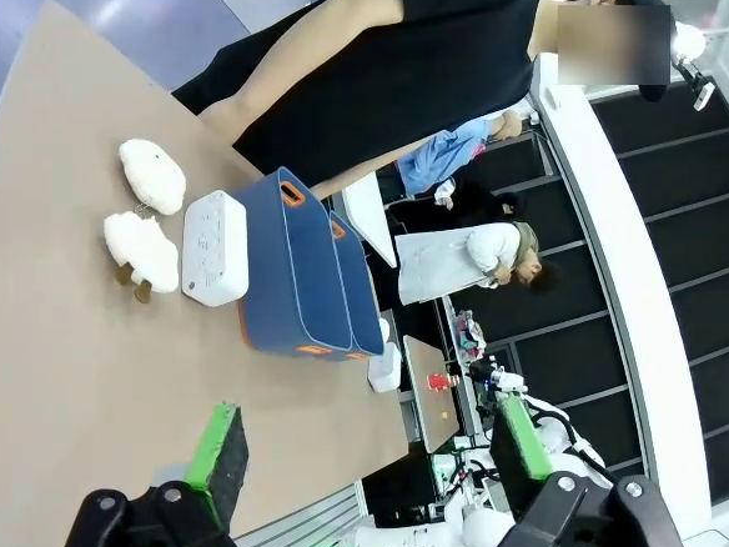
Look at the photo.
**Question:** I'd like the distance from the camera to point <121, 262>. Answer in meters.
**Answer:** Looks like 0.397m.

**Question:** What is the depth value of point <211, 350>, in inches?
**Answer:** Looks like 21.0in.

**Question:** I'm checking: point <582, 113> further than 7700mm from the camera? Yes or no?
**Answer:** no

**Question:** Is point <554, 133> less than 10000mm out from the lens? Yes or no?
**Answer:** yes

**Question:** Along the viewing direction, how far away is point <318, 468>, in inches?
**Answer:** Roughly 27.3in.

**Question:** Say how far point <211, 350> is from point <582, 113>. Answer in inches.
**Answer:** ~212.4in

